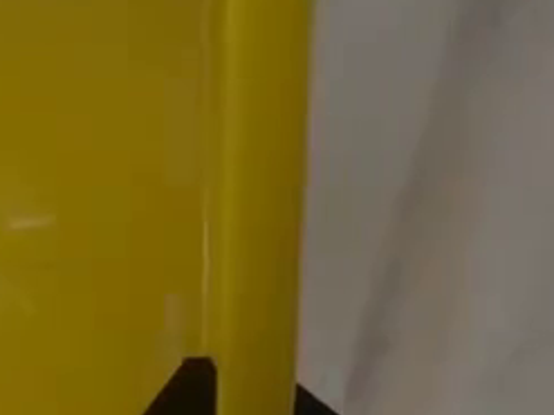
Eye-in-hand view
the surface at 402,355 depth value = 35.0 cm
depth reading for the surface at 48,77 = 17.6 cm
farther from camera (the surface at 144,317 vs the surface at 243,371) = The surface at 144,317
the surface at 140,3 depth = 17.2 cm
distance from camera to the surface at 133,225 = 17.9 cm
the surface at 48,294 / the surface at 243,371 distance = 12.6 cm
